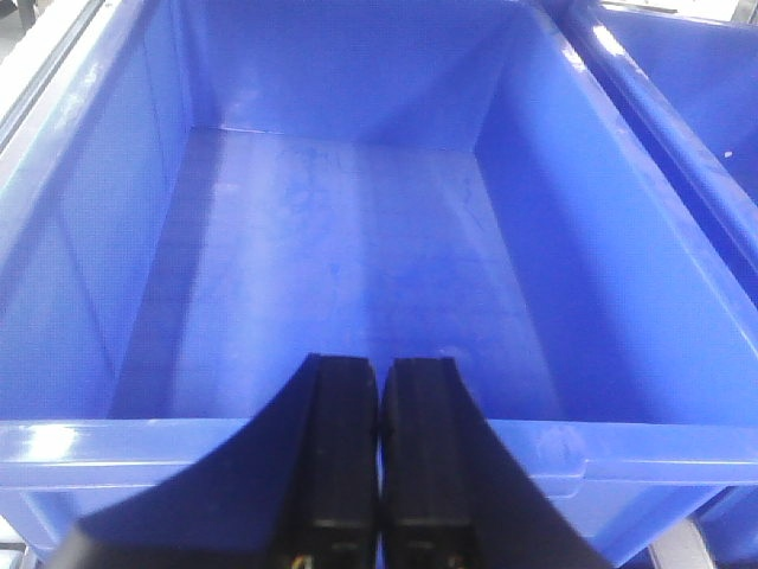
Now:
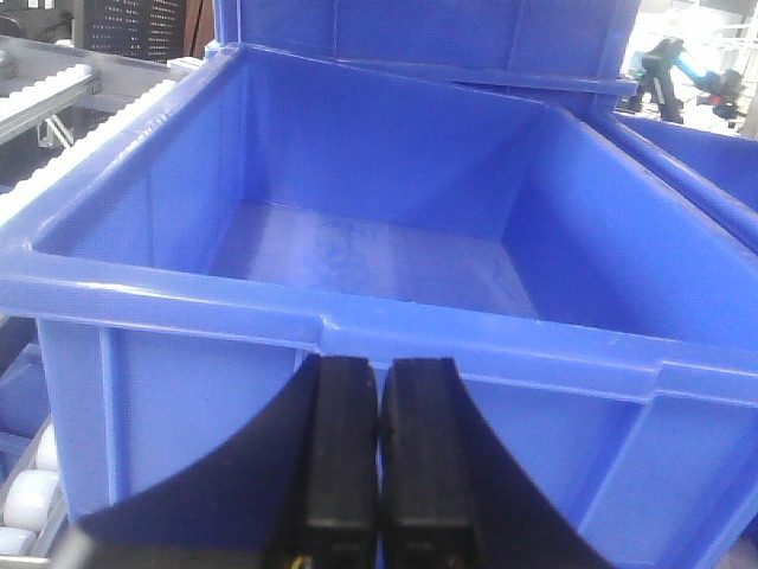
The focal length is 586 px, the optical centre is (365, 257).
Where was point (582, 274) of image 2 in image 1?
[548, 220]
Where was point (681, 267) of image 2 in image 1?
[641, 250]
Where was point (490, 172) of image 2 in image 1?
[461, 82]
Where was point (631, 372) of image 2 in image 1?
[555, 477]
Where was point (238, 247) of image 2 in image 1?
[192, 194]
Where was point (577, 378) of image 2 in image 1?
hidden
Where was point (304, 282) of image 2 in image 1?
[264, 234]
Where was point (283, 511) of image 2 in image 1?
on the gripper
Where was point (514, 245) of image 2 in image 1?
[486, 163]
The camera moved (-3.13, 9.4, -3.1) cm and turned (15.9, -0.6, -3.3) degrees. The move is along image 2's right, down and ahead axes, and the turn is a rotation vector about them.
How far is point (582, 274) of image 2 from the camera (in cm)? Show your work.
Same point in image 1: (548, 220)
Lens distortion: small
Without the rotation = (548, 220) rotated by (-15.9, 0.6, 3.3) degrees = (556, 396)
Parallax in y = 396 − 274 = 122 px
Pixels from centre = 396 − 257 = 139 px
Depth = (focal length × move down − pixels from centre × move ahead) / parallax = (586 × 9.4 − 139 × (-3.1)) / 122 = (5508.4 − (-430.9)) / 122 = 5939.3 / 122 = 48.7 cm
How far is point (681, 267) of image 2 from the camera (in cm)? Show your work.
Same point in image 1: (641, 250)
Lens distortion: small
Without the rotation = (641, 250) rotated by (-15.9, 0.6, 3.3) degrees = (655, 434)
Parallax in y = 434 − 267 = 167 px
Pixels from centre = 434 − 257 = 177 px
Depth = (focal length × move down − pixels from centre × move ahead) / parallax = (586 × 9.4 − 177 × (-3.1)) / 167 = (5508.4 − (-548.7)) / 167 = 6057.1 / 167 = 36.3 cm
